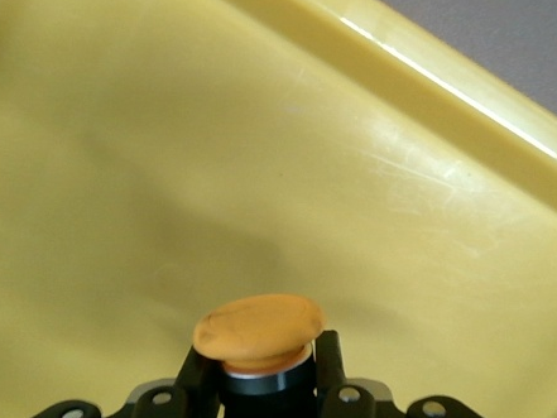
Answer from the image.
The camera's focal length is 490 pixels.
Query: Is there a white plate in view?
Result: No, there isn't one.
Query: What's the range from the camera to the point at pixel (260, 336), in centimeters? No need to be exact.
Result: 13 cm
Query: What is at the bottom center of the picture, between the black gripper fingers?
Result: A rounded orange cap or knob
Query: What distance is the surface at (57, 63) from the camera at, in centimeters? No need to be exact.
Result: 19 cm
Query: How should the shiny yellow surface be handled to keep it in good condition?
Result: Avoid dragging hard or sharp things across it, since it already shows scratches.
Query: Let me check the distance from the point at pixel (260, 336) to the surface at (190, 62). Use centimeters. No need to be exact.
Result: 11 cm
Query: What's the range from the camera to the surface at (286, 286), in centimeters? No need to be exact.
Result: 20 cm
